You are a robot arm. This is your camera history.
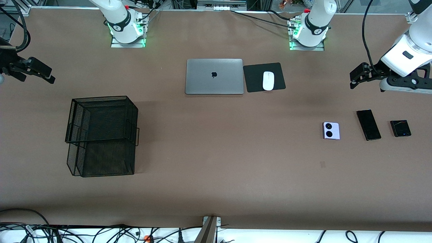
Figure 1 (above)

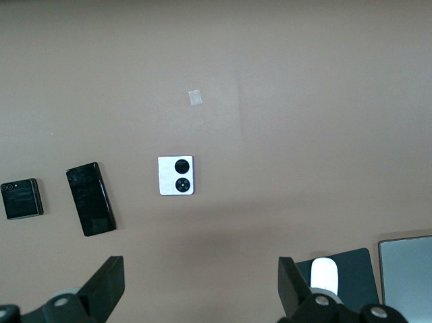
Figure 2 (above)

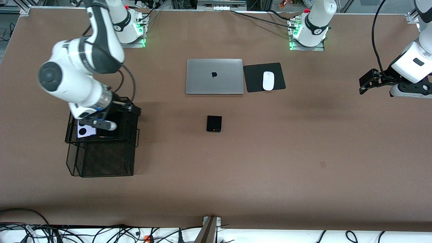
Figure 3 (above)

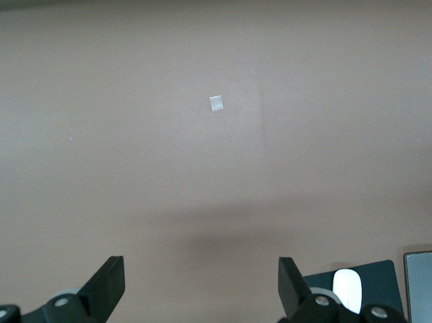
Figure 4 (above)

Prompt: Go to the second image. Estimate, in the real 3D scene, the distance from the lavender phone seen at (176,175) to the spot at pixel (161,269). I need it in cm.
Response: 21.9 cm

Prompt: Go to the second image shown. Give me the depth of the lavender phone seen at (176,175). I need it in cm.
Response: 56.8 cm

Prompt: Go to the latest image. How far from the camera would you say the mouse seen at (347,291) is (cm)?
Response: 55.0 cm

